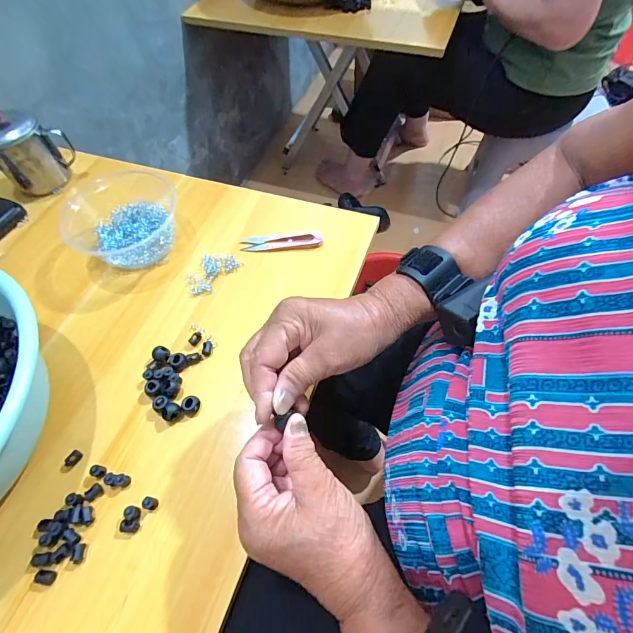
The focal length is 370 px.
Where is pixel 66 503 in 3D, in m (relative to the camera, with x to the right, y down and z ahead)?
(-0.216, 0.162, 0.324)

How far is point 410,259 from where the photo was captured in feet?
0.992

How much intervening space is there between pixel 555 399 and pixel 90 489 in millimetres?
370

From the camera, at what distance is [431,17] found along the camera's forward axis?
824 millimetres

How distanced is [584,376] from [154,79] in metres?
0.940

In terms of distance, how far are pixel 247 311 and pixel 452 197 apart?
1.009 meters

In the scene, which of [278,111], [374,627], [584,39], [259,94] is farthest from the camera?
[278,111]

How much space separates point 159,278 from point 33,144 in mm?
271

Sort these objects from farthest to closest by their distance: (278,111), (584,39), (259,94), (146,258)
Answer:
(278,111) > (259,94) > (584,39) > (146,258)

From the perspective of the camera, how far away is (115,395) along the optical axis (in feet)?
1.260

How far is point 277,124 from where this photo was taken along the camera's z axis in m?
1.367

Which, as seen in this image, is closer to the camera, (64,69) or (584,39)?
(64,69)

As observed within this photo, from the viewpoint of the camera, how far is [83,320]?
1.419 ft

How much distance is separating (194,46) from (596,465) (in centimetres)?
107.6

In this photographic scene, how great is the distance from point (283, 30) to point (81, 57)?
0.386 metres

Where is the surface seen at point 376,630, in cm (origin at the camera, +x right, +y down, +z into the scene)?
(3.3, 17.3, 20.6)

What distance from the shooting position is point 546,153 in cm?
30.4

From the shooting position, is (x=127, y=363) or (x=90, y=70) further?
(x=90, y=70)

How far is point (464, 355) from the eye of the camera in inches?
10.70

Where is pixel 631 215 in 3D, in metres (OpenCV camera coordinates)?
(0.148, -0.048, 0.176)

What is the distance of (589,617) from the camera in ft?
0.431

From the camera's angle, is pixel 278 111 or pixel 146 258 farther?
pixel 278 111

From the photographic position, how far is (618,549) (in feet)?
0.437
